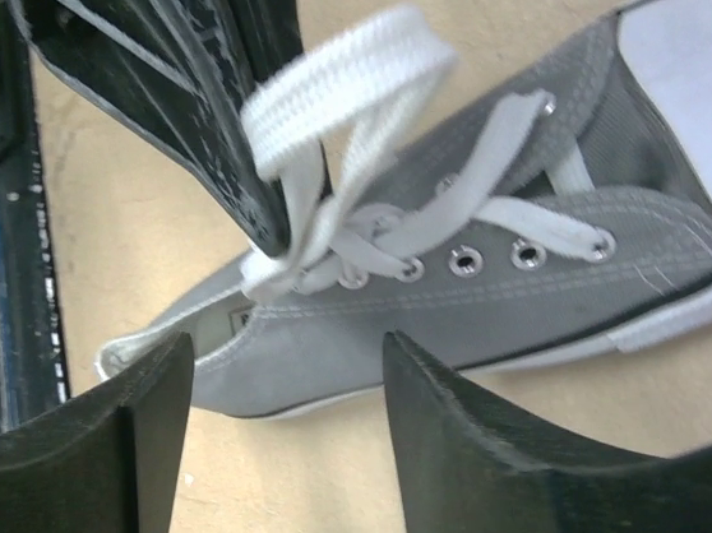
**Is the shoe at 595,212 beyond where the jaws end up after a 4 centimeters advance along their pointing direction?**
no

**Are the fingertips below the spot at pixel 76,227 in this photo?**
yes

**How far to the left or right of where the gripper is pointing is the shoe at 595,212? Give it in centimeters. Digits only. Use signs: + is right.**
+7.9

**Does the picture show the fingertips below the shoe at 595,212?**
yes

